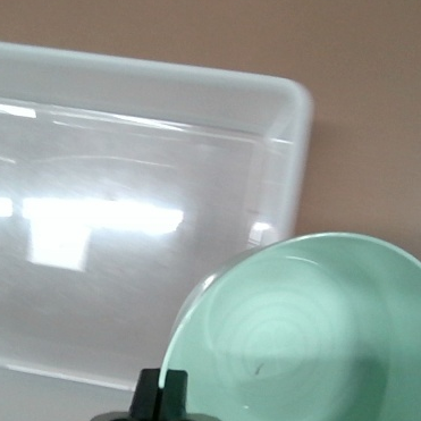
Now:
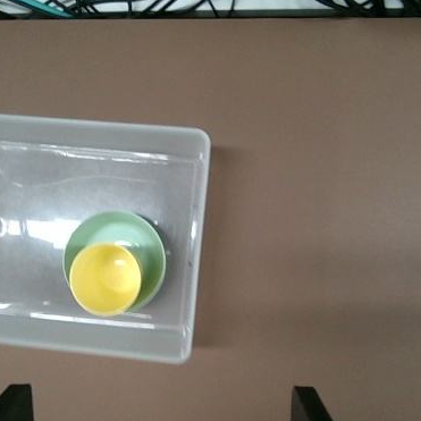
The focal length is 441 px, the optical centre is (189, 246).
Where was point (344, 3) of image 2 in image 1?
out of view
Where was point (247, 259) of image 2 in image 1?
hidden
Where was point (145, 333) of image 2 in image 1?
hidden
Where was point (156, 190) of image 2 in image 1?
[192, 182]
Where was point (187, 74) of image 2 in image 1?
[254, 2]
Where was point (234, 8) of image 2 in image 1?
out of view
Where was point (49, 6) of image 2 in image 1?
out of view
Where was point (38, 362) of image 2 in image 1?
out of view
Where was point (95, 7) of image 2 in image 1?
out of view
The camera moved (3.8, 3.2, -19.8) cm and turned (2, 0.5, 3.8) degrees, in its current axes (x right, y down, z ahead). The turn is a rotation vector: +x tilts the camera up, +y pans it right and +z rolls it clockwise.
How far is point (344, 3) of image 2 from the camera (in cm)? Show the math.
Match in image 1: out of view, so can't triangulate
Depth ≈ 53.8 cm
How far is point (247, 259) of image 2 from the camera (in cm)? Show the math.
Match in image 1: hidden, so can't triangulate
Depth ≈ 54.7 cm
